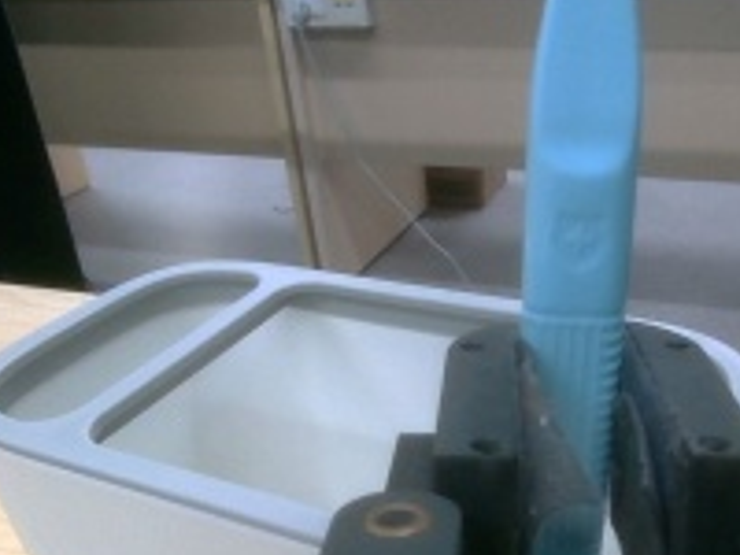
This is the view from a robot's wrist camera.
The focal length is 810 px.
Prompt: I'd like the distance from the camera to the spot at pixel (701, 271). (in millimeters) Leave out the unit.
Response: 1781

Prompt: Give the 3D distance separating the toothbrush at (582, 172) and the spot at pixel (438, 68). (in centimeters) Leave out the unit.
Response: 146.6

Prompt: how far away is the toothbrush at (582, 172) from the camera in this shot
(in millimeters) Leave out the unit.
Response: 86

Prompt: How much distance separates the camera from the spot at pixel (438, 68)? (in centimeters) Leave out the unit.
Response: 150.0

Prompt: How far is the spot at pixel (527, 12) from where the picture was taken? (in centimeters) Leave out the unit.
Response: 138.7

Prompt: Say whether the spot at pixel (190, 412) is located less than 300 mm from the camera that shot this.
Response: Yes.

